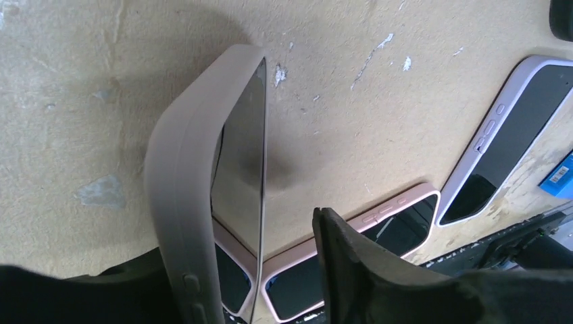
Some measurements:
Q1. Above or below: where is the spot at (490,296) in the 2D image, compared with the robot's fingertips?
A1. Below

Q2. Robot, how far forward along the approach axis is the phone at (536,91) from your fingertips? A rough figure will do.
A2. Approx. 9cm

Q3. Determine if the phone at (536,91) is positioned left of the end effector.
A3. Nope

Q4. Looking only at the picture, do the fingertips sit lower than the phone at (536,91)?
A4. Yep

